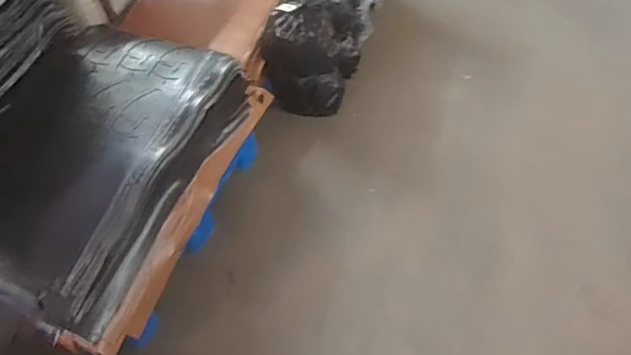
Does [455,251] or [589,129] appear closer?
[455,251]

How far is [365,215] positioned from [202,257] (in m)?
0.57

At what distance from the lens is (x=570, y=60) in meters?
2.45

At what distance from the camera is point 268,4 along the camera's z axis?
87.72 inches

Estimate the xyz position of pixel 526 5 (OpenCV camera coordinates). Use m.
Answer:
(1.095, -0.892, 2.600)

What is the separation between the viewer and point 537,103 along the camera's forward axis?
242.1 centimetres

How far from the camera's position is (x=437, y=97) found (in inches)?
93.71

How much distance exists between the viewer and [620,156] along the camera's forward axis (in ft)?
7.21

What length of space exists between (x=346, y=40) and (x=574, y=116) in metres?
1.13

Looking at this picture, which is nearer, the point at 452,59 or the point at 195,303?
the point at 195,303

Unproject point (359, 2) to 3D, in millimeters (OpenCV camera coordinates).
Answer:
(186, -747, 2137)

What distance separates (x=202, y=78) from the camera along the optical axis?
1.66m

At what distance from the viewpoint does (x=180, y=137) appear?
153.9cm

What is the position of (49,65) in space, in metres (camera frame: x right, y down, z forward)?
(-0.956, -0.404, 1.821)

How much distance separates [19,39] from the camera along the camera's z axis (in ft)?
5.54

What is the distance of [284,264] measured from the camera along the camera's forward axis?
1.77 meters

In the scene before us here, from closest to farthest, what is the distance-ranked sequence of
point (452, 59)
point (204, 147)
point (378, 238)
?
1. point (204, 147)
2. point (378, 238)
3. point (452, 59)

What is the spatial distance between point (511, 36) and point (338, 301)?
167.2 centimetres

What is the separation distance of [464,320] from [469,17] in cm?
160.8

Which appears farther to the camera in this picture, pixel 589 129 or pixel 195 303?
pixel 589 129

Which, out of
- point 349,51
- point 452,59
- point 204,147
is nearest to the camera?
point 204,147

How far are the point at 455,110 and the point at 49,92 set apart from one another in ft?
5.50

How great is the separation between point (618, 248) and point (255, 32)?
1.67m
